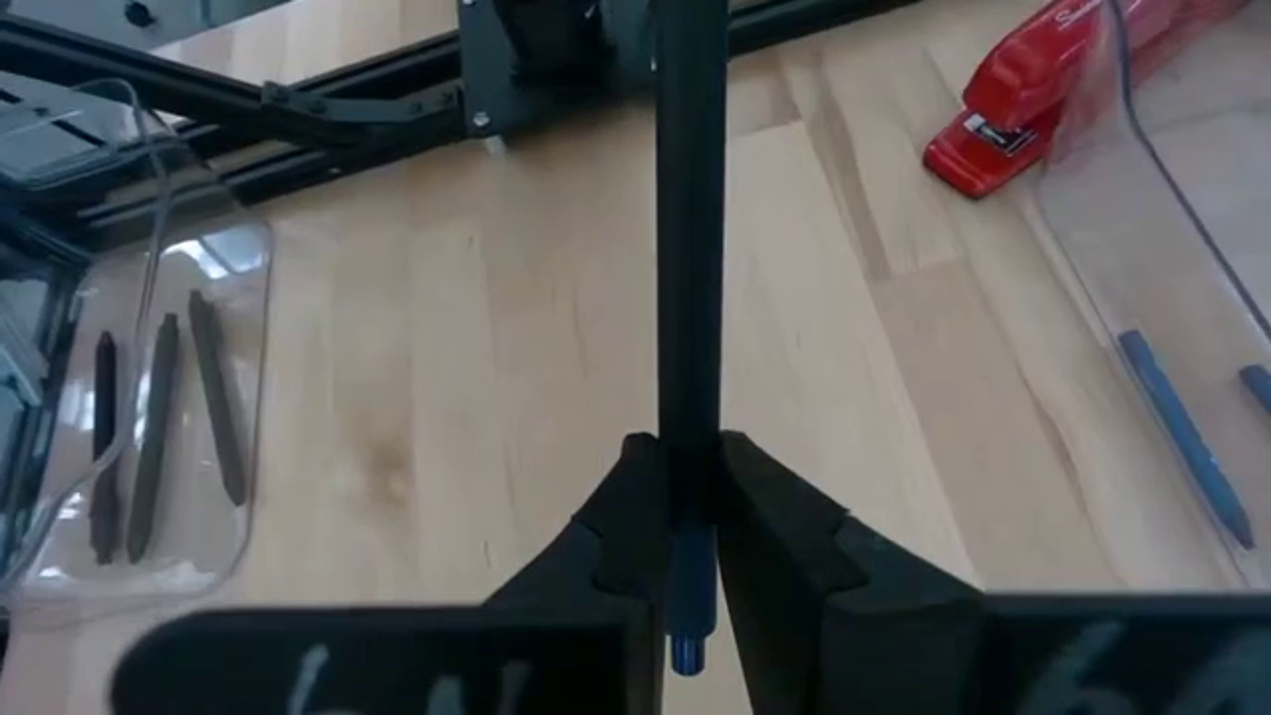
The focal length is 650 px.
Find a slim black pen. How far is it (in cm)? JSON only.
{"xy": [686, 239], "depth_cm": 9.7}
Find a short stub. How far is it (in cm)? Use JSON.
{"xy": [686, 646], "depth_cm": 11.2}
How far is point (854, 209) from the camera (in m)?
0.324
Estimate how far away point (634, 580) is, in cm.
6.1
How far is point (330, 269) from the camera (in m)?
0.386
